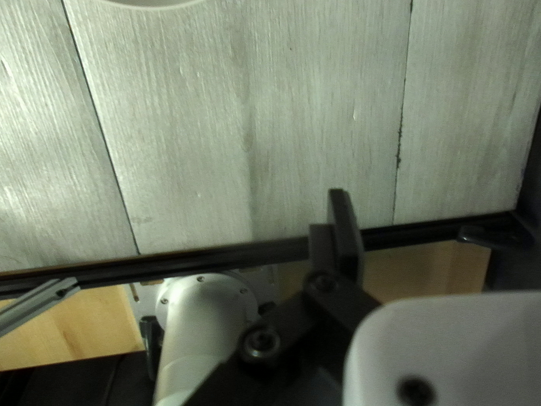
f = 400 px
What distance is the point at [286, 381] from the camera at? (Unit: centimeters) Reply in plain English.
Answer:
The distance from the camera to the point at [286, 381] is 10.1 cm.
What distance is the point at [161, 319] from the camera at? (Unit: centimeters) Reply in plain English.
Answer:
The distance from the camera to the point at [161, 319] is 52.4 cm.
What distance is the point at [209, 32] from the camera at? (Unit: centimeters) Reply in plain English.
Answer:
The distance from the camera to the point at [209, 32] is 36.8 cm.
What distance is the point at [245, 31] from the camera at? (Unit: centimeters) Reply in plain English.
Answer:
The distance from the camera to the point at [245, 31] is 37.0 cm.
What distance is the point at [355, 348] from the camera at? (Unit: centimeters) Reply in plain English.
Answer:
The distance from the camera to the point at [355, 348] is 7.7 cm.
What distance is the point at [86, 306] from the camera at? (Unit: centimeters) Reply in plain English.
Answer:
The distance from the camera to the point at [86, 306] is 52.6 cm.
